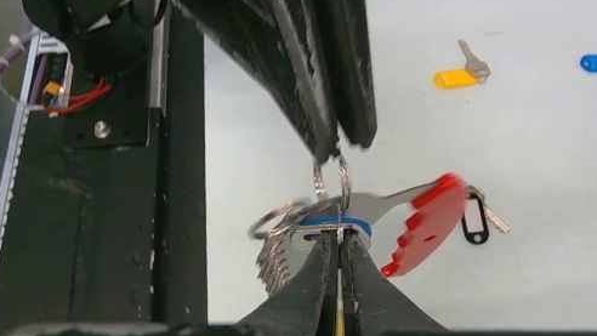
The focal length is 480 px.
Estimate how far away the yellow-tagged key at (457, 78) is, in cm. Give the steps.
Real span ≈ 4.3 cm
Endpoints: (433, 82), (474, 76)
Apparent span = √((474 − 433)² + (82 − 76)²) = 41 px
Distance from the camera = focal length × real span ÷ apparent span = 480 × 4.3 ÷ 41 = 50.3 cm
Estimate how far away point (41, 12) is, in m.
0.355
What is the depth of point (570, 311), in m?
0.382
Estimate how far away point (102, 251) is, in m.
0.376
